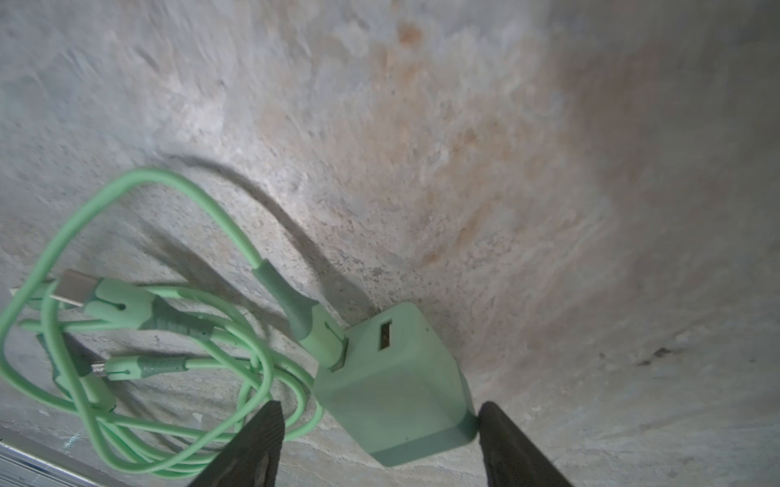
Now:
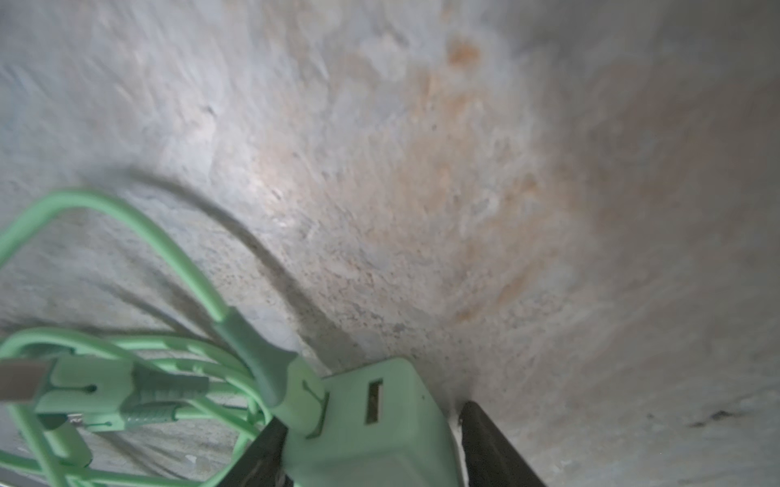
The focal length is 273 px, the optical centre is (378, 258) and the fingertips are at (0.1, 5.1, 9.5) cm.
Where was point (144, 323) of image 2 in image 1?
[161, 274]
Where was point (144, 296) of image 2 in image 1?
[163, 247]
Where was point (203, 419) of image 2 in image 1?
[210, 371]
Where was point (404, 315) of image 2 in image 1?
[380, 259]
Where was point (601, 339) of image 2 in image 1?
[548, 278]
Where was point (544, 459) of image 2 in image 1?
[516, 406]
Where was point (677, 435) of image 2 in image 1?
[628, 375]
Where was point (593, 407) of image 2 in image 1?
[551, 347]
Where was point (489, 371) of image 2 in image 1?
[457, 313]
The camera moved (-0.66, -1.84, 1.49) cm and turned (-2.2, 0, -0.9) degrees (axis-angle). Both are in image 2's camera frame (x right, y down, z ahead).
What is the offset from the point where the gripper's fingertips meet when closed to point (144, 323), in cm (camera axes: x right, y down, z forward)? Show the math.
Same point in image 1: (161, 274)
Lens distortion: small
With the camera's turn undone = (161, 274) rotated by (2.2, 0, 0.9) degrees = (161, 260)
Disparity in y = 260 - 323 = -63 px
Pixels from centre = 260 - 258 = 2 px
Depth = (focal length * move down - pixels from centre * move ahead) / disparity = (273 * (-1.84) - 2 * 1.49) / (-63) = (-502.32 - 2.98) / (-63) = -505.3 / (-63) = 8.0 cm
Right of the camera = (x - centre x) * depth / focal length = (144 - 378) * 8.0 / 273 = -6.9 cm
Down from the camera = (y - centre y) * depth / focal length = (323 - 258) * 8.0 / 273 = 1.9 cm
From the fingertips = (right, down, depth) - fingertips = (-6.9, 1.9, 8.0) - (0.1, 5.1, 9.5) = (-7.0, -3.2, -1.5) cm
Would closing now pinch that exact spot? no
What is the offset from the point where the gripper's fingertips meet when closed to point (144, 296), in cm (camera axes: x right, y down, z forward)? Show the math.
Same point in image 1: (163, 247)
Lens distortion: small
With the camera's turn undone = (163, 247) rotated by (2.2, 0, 0.9) degrees = (163, 233)
Disparity in y = 233 - 296 = -63 px
Pixels from centre = 233 - 258 = -25 px
Depth = (focal length * move down - pixels from centre * move ahead) / disparity = (273 * (-1.84) - (-25) * 1.49) / (-63) = (-502.32 - (-37.25)) / (-63) = -465.07 / (-63) = 7.4 cm
Right of the camera = (x - centre x) * depth / focal length = (144 - 378) * 7.4 / 273 = -6.3 cm
Down from the camera = (y - centre y) * depth / focal length = (296 - 258) * 7.4 / 273 = 1.0 cm
From the fingertips = (right, down, depth) - fingertips = (-6.3, 1.0, 7.4) - (0.1, 5.1, 9.5) = (-6.4, -4.1, -2.1) cm
Would closing now pinch that exact spot? no
